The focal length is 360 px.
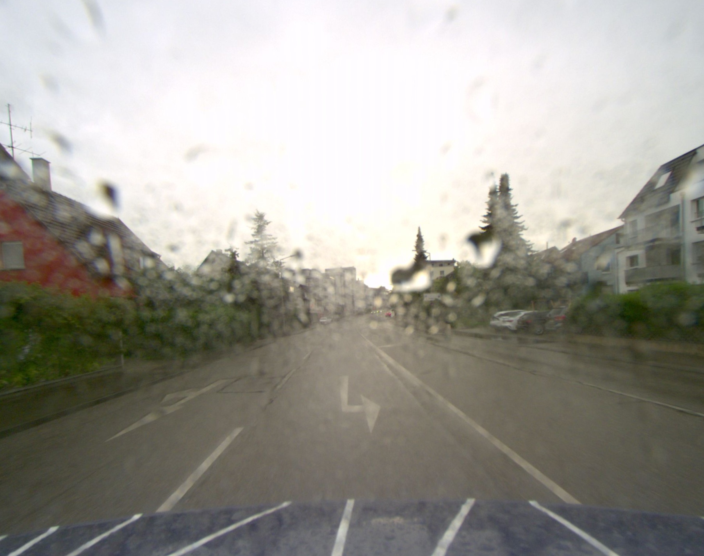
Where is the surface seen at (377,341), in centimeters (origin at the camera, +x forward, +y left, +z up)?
(2395, -176, -441)

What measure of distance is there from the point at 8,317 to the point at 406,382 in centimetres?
856

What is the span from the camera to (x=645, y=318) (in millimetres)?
11772

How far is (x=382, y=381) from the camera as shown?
903 centimetres

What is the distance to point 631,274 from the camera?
27692mm

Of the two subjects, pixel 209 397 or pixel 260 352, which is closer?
pixel 209 397

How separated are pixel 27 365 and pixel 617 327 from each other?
1785cm

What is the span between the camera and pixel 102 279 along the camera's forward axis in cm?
1773

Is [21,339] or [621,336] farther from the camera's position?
[621,336]

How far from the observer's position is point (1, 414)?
251 inches

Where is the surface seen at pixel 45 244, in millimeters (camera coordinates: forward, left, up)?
(16731, 14194, 1442)

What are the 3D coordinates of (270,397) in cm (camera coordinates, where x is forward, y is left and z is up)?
(753, 181, -265)

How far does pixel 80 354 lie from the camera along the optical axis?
8.93 m

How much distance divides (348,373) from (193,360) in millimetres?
8095

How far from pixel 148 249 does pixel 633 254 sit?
121 feet

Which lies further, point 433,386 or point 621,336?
point 621,336

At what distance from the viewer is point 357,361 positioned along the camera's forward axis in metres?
13.2

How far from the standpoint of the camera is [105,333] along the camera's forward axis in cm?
973

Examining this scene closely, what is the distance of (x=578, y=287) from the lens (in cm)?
3954

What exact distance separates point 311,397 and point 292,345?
14.8 meters

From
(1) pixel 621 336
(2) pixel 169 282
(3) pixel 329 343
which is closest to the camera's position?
(1) pixel 621 336

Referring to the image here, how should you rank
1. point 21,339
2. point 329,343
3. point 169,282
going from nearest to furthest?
point 21,339, point 169,282, point 329,343

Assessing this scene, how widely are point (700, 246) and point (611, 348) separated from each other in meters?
17.3
